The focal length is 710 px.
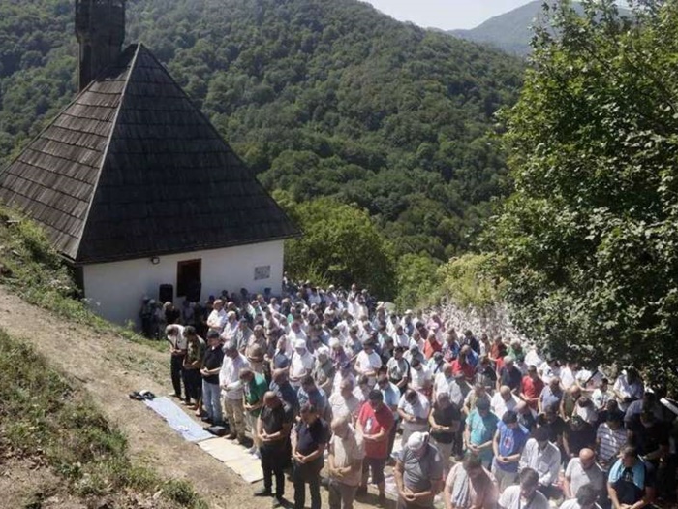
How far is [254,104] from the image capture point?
187ft

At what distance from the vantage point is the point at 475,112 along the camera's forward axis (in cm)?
5953

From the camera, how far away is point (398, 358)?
11000 mm

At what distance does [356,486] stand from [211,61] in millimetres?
56949

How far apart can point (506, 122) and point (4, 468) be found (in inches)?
484

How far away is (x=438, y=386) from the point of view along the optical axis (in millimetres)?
10164

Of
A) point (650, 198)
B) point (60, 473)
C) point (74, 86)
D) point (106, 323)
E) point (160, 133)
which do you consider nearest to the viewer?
point (60, 473)

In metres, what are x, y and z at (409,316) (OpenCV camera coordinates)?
(1.45, 1.28, 14.55)

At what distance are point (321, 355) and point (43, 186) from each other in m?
11.7

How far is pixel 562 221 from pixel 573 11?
371cm

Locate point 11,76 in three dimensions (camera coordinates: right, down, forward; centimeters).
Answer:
(-2324, -1263, 5006)

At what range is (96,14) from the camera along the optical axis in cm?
2183

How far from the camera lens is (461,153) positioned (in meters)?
54.3

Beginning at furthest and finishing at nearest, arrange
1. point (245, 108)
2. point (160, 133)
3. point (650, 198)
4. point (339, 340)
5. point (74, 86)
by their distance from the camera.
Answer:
point (245, 108) > point (74, 86) > point (160, 133) > point (339, 340) > point (650, 198)

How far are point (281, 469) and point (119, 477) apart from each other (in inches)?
89.0

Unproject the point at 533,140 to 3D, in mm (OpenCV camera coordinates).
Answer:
(3815, -2245, 13875)

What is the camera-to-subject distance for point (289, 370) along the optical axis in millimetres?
10820

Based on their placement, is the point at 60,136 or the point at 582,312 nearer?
the point at 582,312

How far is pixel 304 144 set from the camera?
171 feet

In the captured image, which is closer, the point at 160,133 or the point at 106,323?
the point at 106,323

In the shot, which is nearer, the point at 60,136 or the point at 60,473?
the point at 60,473

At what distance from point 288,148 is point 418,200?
10.1 metres

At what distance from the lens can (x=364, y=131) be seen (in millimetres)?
59719
